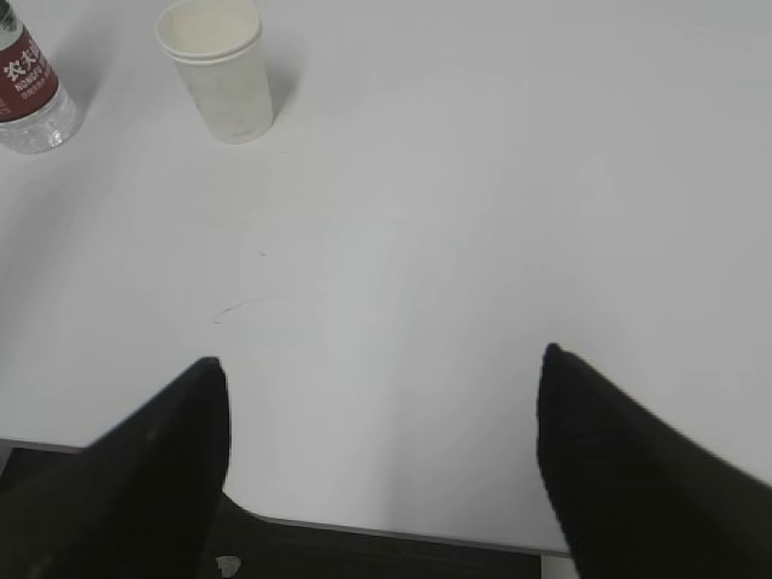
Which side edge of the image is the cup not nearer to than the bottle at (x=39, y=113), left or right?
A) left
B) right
A)
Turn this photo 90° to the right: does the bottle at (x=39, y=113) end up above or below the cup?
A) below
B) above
B)
